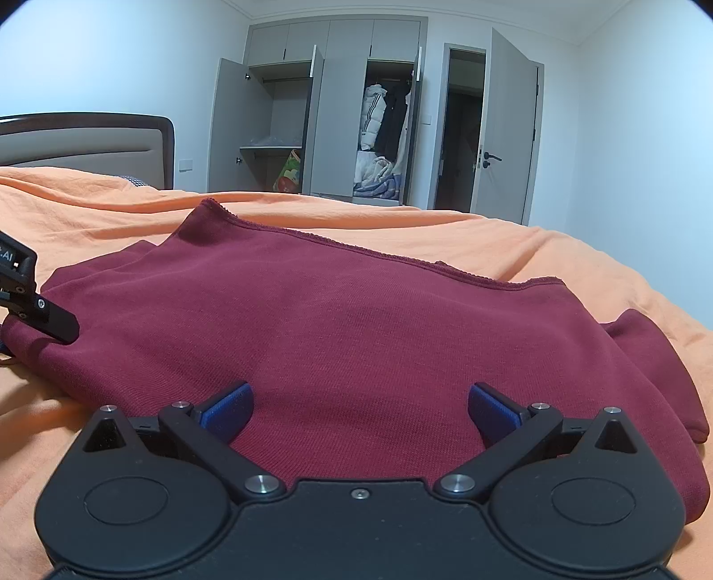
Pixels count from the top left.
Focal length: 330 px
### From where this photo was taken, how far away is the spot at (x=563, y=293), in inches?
10.3

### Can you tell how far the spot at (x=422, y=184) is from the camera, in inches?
110.8

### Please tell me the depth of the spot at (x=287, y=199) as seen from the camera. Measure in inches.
30.6

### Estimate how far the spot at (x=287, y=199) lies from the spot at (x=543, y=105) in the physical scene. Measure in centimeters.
289.1

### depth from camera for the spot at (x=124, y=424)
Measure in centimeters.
6.7

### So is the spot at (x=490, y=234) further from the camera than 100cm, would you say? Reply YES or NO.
NO

